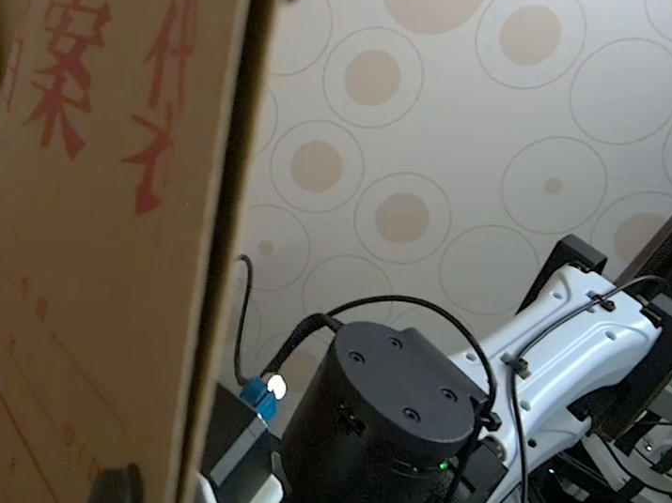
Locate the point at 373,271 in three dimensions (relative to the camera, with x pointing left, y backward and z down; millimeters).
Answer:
(-35, -806, 18)

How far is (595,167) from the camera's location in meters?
0.79

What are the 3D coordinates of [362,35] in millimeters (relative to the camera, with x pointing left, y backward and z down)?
(-27, -701, -221)

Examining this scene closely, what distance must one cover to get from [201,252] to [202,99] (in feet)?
0.05

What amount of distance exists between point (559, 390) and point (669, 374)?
0.10 meters

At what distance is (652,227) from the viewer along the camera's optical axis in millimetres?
817

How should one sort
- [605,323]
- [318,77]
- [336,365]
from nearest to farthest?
[336,365] → [605,323] → [318,77]

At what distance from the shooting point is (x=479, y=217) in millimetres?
794

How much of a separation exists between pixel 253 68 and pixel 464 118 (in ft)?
2.32

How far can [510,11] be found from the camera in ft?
2.33

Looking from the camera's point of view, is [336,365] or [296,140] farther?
[296,140]

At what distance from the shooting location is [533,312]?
0.49m

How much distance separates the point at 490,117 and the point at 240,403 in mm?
612

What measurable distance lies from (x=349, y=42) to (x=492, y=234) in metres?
0.26

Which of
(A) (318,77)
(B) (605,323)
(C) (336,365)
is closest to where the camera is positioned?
(C) (336,365)

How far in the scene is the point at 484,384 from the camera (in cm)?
42.9

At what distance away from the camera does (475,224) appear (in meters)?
0.80

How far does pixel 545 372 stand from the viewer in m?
0.47

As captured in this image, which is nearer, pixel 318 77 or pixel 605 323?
pixel 605 323

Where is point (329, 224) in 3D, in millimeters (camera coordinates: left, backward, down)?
(13, -777, -31)

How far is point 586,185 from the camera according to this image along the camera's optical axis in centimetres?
79.1

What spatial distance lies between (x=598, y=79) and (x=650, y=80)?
0.05 metres
